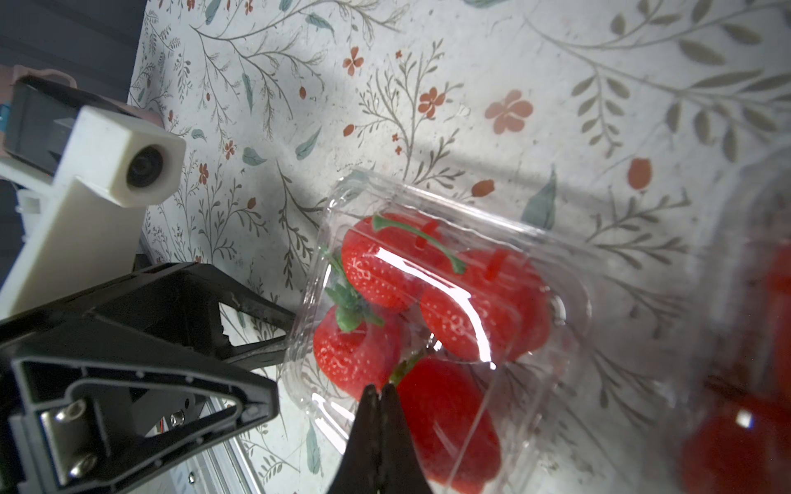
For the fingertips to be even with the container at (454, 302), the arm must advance 0.010 meters.
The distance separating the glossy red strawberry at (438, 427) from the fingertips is 0.019 meters.
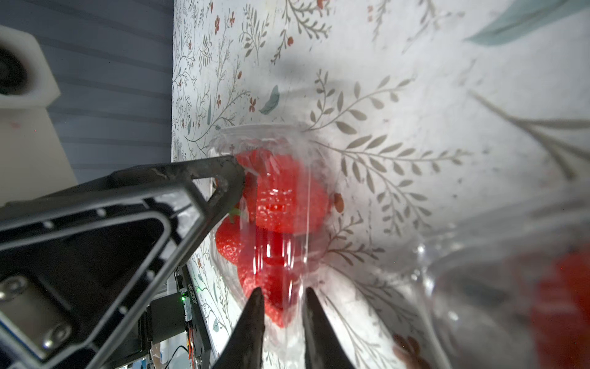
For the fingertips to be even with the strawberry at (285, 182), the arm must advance 0.022 meters.
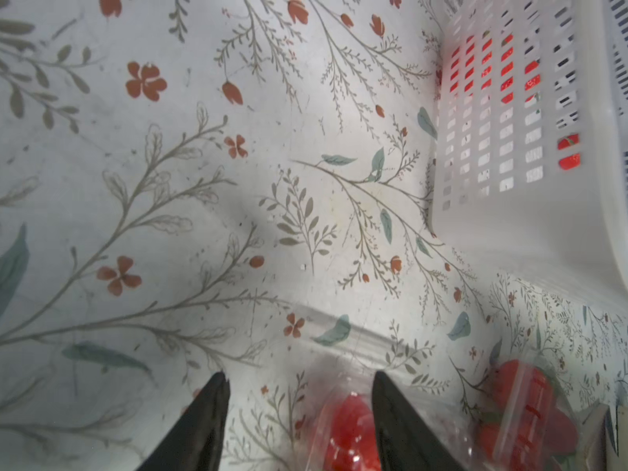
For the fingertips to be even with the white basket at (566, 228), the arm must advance 0.042 meters.
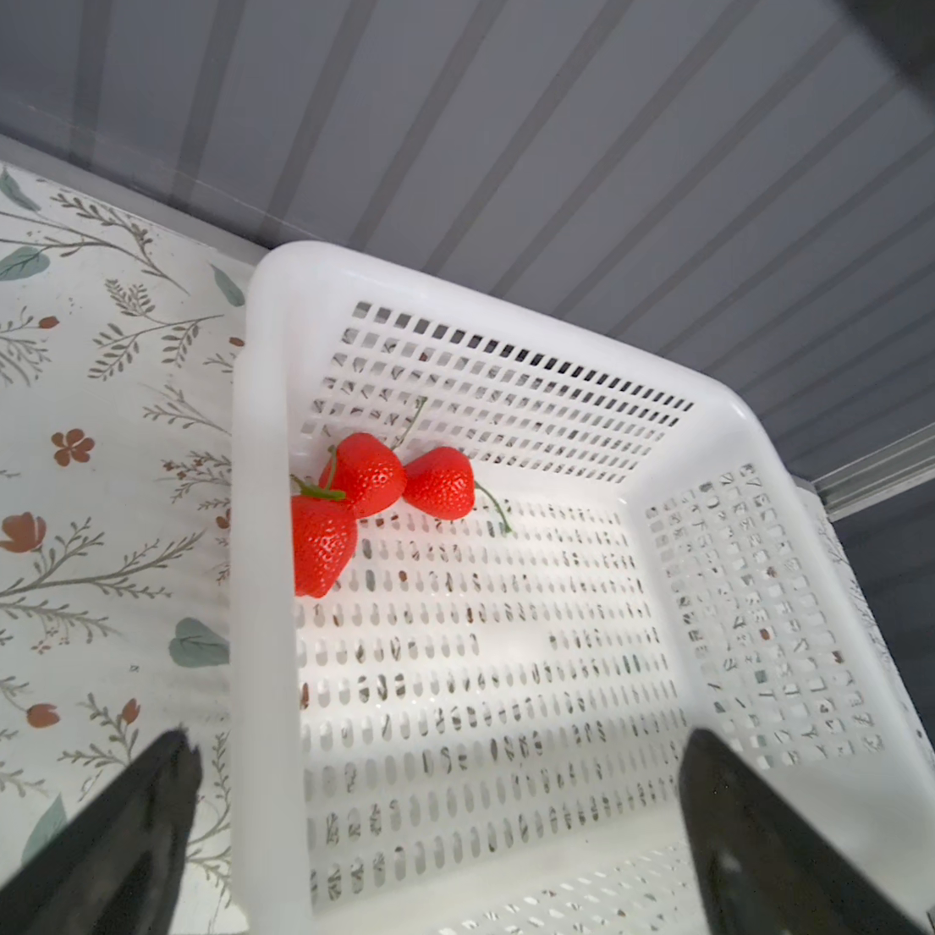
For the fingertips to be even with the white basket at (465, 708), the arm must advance 0.134 meters.
